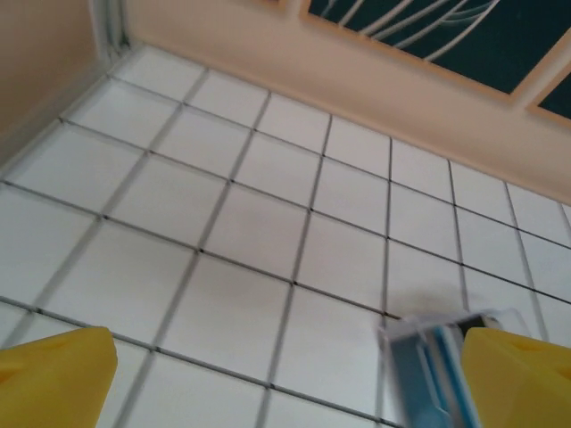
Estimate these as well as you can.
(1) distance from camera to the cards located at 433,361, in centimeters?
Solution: 29.7 cm.
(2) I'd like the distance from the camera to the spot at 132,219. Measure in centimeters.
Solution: 35.2 cm.
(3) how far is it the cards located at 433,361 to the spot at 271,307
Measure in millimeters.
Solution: 148 mm.
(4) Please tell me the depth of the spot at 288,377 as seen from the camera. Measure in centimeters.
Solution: 30.2 cm.
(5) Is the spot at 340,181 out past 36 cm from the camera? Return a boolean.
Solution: True
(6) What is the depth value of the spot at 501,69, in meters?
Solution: 0.476 m.
